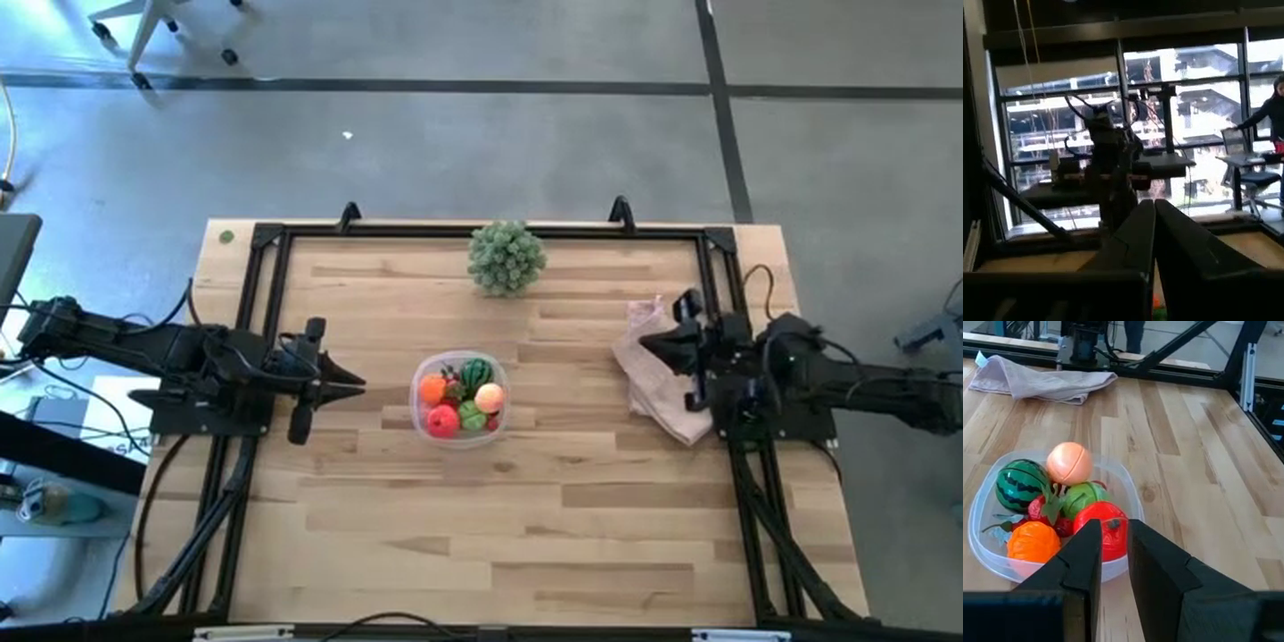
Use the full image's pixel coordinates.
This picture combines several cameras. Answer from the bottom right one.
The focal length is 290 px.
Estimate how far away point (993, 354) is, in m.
0.691
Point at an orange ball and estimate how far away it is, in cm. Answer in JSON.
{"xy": [1034, 540], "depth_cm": 25.9}
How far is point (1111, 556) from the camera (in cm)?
25.8
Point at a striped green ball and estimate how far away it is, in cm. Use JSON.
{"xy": [1021, 483], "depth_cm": 30.5}
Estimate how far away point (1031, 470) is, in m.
0.313
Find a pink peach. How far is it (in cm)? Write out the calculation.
Location: (1070, 462)
Endpoints: (1046, 468), (1092, 458)
Size in the image = sqrt((1092 - 1046)^2 + (468 - 458)^2) = 47 px
Physical size ≈ 5.2 cm
Distance = focal length * physical size / size in the image = 290 * 5.2 / 47 = 32.1 cm
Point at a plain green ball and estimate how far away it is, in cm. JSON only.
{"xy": [1086, 495], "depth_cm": 29.7}
